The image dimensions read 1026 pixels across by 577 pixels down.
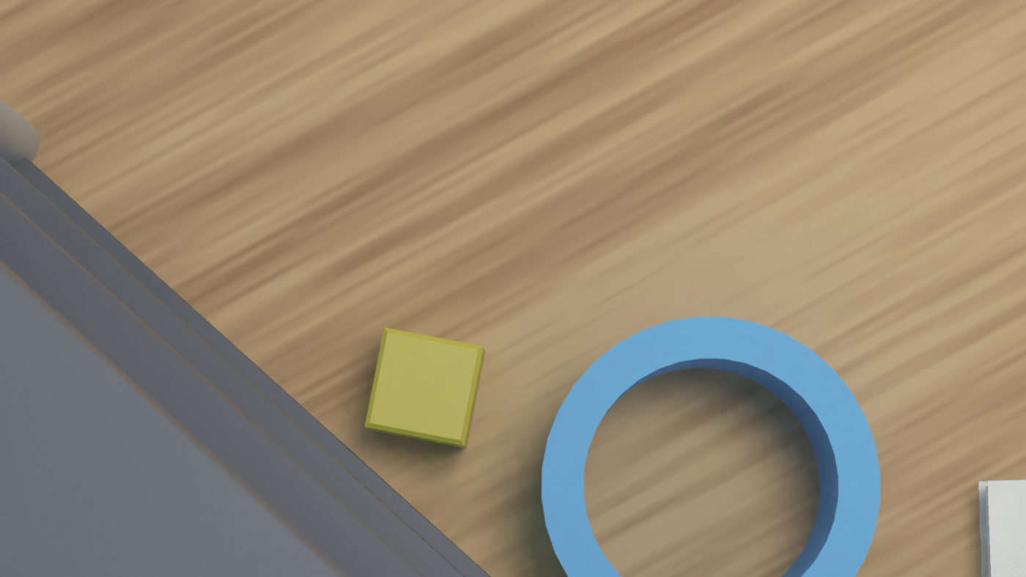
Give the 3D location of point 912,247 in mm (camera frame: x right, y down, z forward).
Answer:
(127, -13, 792)

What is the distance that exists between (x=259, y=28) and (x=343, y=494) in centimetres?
22.5

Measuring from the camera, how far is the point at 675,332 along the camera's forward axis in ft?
2.433

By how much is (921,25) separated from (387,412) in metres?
0.214

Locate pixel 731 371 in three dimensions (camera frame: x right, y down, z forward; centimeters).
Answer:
(6.9, 2.6, 78.6)

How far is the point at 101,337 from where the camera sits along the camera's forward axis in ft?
1.570

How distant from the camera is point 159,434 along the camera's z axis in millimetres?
327

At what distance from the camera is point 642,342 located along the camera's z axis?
29.18 inches

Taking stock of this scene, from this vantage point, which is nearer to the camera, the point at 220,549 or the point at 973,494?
the point at 220,549

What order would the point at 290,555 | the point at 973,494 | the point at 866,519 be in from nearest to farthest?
the point at 290,555 → the point at 866,519 → the point at 973,494

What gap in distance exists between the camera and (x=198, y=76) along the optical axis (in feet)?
2.619

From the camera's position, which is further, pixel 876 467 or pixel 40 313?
pixel 876 467

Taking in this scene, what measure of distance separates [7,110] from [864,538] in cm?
28.8

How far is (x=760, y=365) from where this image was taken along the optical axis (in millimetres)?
740

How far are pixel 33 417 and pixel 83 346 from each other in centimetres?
1.1

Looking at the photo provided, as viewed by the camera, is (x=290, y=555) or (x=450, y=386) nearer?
(x=290, y=555)

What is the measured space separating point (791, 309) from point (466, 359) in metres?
0.109

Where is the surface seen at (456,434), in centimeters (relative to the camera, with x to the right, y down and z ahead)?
(-1.7, 4.5, 75.6)

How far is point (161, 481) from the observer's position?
1.071 feet

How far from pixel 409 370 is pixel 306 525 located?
28.4cm

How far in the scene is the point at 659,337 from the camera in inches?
29.19

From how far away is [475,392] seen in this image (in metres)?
0.771

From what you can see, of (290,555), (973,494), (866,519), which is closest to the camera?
(290,555)
